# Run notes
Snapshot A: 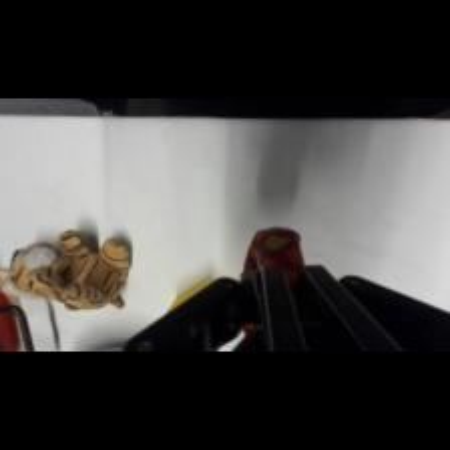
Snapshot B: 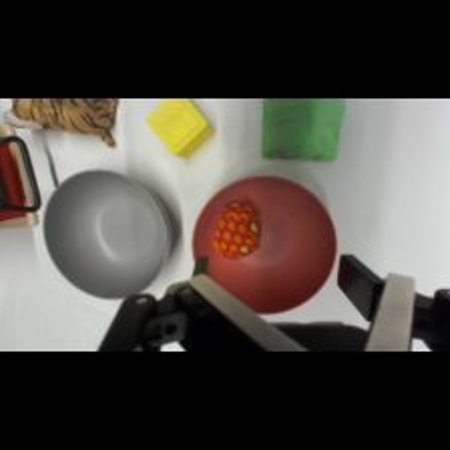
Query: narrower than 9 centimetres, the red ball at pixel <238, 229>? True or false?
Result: True.
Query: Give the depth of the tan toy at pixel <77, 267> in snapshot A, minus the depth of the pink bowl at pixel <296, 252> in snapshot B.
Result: -5.8 centimetres.
